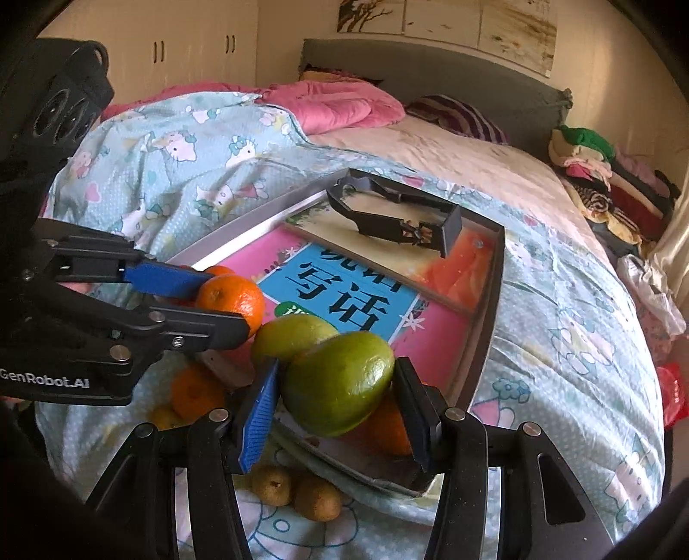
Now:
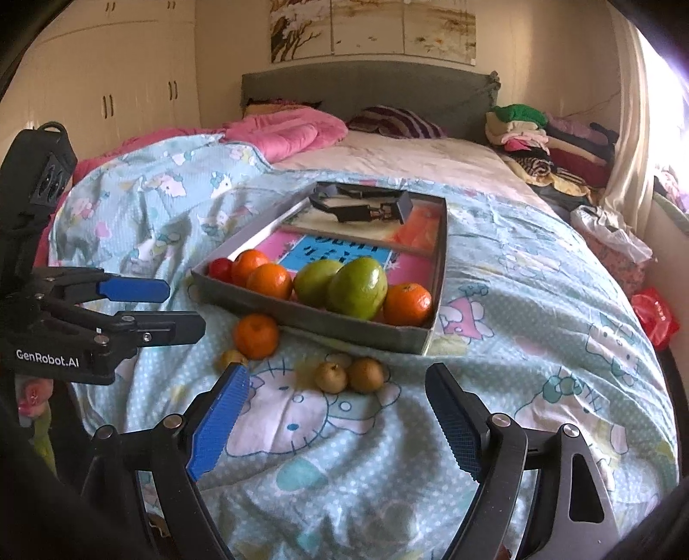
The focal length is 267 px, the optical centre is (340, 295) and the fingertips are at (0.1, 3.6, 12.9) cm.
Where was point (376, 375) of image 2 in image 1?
[328, 513]
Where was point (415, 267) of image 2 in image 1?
[444, 329]
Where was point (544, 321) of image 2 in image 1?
[577, 450]
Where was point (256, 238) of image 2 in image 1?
[246, 236]
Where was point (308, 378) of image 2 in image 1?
[245, 478]
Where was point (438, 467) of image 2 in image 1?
out of view
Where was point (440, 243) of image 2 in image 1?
[487, 297]
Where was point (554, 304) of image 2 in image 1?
[597, 425]
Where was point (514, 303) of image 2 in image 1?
[554, 421]
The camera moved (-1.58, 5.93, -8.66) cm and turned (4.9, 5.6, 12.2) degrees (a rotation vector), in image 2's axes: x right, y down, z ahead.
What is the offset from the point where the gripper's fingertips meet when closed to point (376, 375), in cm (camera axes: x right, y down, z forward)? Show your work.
Same point in image 1: (328, 513)
Lens distortion: too large to triangulate
Estimated depth ≈ 17.7 cm
Right of the camera ≈ 2.5 cm
Down from the camera ≈ 5.6 cm
From the fingertips = (right, down, depth) - fingertips = (2.5, 5.6, 17.7) - (0.1, 3.6, 12.9) = (2.4, 2.0, 4.8) cm
Between the fingers? no
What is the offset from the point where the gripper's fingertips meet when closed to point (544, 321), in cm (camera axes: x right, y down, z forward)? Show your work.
Same point in image 1: (577, 450)
Lens distortion: too large to triangulate
Estimated depth ≈ 20.4 cm
Right of the camera ≈ 20.0 cm
Down from the camera ≈ 2.6 cm
From the fingertips = (right, down, depth) - fingertips = (20.0, 2.6, 20.4) - (0.1, 3.6, 12.9) = (19.9, -1.0, 7.5) cm
Between the fingers? no
